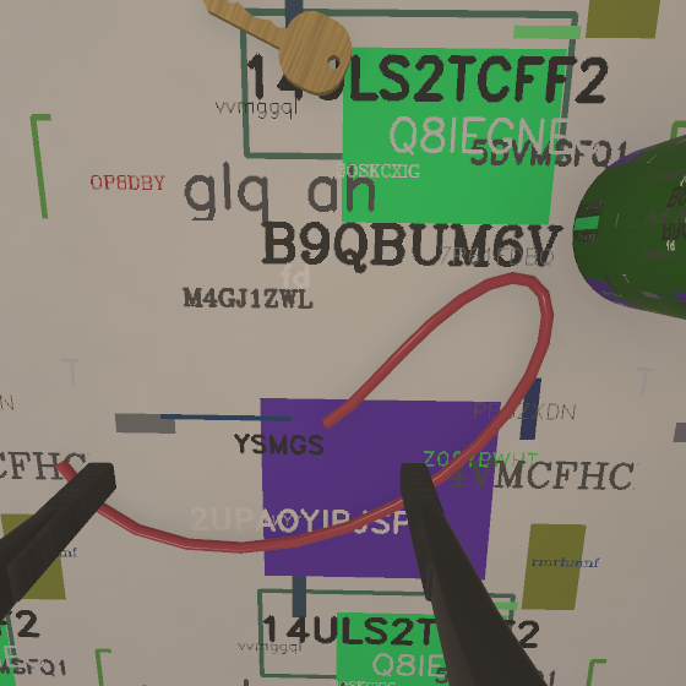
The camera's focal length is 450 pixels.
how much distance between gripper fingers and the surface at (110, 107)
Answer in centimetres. 13 centimetres.
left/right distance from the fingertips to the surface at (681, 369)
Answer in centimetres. Right by 15 centimetres.
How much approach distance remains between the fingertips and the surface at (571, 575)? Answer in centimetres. 5 centimetres.
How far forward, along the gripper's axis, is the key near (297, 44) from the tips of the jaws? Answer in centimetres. 6 centimetres.
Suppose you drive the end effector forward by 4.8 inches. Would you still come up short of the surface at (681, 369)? No.
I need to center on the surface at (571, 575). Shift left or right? Right.
